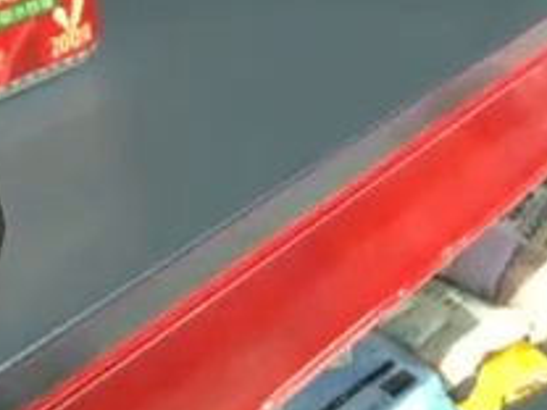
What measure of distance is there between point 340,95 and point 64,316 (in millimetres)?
112

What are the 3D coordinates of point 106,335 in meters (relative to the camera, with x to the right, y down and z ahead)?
(-0.038, 0.030, 0.198)

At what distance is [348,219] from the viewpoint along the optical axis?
0.791 ft

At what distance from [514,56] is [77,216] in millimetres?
153

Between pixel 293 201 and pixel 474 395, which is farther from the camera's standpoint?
pixel 474 395

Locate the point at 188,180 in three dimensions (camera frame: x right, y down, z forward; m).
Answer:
(-0.023, -0.007, 0.234)

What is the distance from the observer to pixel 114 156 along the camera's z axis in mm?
244

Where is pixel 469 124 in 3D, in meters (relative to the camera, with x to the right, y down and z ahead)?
(0.061, -0.025, 0.274)

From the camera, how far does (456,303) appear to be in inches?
28.26

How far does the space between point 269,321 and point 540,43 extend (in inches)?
5.70

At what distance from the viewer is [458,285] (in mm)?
751

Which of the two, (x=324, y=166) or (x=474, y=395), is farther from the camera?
(x=474, y=395)

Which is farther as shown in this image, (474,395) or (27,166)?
(474,395)

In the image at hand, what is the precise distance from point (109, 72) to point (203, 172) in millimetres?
64

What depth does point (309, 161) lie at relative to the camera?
0.783ft

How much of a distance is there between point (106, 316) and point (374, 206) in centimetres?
8.7

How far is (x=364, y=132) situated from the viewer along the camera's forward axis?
249mm

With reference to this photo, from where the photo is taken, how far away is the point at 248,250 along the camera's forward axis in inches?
8.73

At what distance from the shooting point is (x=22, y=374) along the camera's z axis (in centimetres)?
18.6

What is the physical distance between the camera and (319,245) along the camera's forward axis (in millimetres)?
235
